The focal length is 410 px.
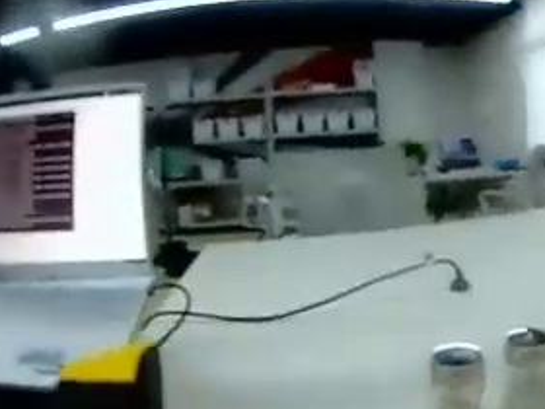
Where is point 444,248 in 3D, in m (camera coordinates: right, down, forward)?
(0.422, 0.114, 0.942)

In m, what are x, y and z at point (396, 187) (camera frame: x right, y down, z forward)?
(0.494, -0.065, 1.575)

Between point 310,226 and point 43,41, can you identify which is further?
point 310,226

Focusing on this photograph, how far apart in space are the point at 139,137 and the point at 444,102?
545.7 centimetres

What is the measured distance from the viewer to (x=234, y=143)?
17.744 feet

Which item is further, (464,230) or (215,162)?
(215,162)

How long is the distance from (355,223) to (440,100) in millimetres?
4340

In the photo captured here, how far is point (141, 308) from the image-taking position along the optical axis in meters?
0.403

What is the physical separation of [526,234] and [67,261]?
1.043m

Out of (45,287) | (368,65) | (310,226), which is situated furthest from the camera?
(368,65)

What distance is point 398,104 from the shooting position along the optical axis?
5.174 meters

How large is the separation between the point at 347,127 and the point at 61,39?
429.8cm

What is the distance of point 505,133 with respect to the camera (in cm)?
431.9

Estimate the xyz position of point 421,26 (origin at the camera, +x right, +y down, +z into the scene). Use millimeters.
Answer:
(2025, -2546, 5097)

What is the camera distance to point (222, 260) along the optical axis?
3.488ft

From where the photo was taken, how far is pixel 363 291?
0.724 m

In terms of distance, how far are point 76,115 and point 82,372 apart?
483 millimetres

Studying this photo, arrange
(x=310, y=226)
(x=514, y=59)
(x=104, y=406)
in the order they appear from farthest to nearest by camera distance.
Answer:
(x=514, y=59), (x=310, y=226), (x=104, y=406)

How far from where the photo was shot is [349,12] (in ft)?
16.381

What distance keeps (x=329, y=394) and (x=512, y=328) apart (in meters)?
0.274

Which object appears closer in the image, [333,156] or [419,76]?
[333,156]

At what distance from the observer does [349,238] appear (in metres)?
1.187

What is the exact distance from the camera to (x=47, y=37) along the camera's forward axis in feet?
1.681
